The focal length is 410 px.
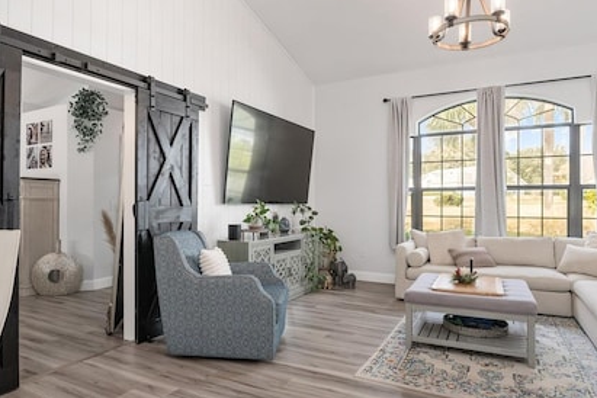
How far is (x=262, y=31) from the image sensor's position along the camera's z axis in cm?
519

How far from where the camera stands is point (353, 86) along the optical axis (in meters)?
6.24

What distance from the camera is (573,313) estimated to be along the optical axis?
159 inches

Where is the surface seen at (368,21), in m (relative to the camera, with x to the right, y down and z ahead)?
(0.82, -2.09, 4.87)

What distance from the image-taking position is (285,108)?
5.72m

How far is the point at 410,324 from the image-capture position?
314cm

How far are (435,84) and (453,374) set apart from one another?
4.12 m

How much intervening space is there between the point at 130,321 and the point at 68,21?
2354 millimetres

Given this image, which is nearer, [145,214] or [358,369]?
[358,369]

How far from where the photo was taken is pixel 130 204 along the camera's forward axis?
11.3ft

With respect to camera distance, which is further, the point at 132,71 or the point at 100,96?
the point at 100,96

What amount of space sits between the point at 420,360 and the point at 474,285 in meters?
0.80

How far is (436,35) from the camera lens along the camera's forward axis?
3.07m

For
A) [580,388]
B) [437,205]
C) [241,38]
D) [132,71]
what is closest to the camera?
[580,388]

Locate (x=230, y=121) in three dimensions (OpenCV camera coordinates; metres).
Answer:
(-0.73, -0.83, 4.39)

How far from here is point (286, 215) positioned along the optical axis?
5.75 metres

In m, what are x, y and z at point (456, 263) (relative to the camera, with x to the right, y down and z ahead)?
(1.81, 0.74, 4.71)

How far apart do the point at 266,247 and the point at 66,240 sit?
109 inches

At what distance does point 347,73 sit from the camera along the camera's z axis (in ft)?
19.9

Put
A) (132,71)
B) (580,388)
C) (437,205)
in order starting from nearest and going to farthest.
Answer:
(580,388), (132,71), (437,205)

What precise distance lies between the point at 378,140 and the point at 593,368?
153 inches

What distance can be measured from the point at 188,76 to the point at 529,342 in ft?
11.9
